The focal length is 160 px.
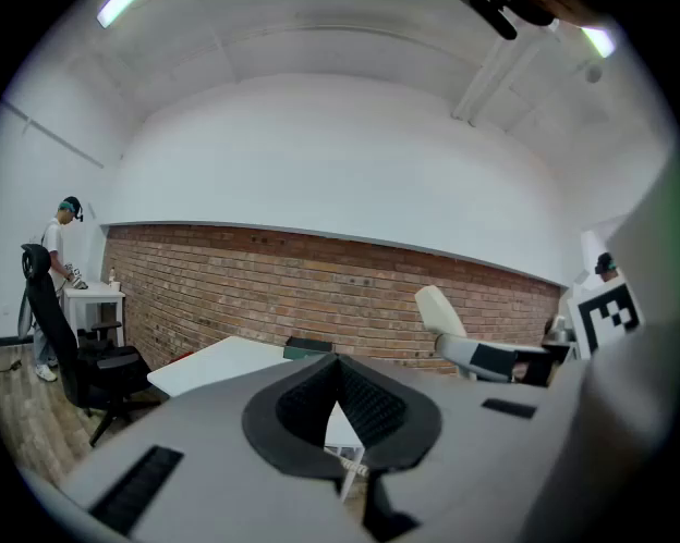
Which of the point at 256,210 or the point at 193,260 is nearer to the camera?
the point at 256,210

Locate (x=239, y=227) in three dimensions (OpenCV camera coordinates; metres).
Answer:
(-0.670, -0.293, 0.975)

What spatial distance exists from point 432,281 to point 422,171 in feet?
2.328

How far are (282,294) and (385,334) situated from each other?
26.29 inches

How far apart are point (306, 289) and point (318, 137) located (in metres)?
0.991

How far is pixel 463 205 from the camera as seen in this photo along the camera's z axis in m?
0.878

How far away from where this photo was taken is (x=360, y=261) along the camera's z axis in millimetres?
987

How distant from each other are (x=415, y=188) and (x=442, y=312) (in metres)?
0.963

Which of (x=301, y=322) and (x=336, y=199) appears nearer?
(x=336, y=199)

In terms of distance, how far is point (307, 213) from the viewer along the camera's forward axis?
0.850 meters

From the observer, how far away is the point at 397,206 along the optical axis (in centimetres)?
87.0

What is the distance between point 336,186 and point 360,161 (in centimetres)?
23.6

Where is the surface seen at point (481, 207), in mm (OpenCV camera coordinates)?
(957, -438, 879)

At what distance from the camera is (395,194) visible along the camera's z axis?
0.874 meters

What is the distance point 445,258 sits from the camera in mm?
1013

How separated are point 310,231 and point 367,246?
0.363 m

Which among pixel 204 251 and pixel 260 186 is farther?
pixel 204 251

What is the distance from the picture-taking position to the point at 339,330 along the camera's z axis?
941mm

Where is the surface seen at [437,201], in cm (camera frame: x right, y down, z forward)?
(59.3, -42.5, 87.7)

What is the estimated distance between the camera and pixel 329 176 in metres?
0.872

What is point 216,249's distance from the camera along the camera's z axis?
955 mm
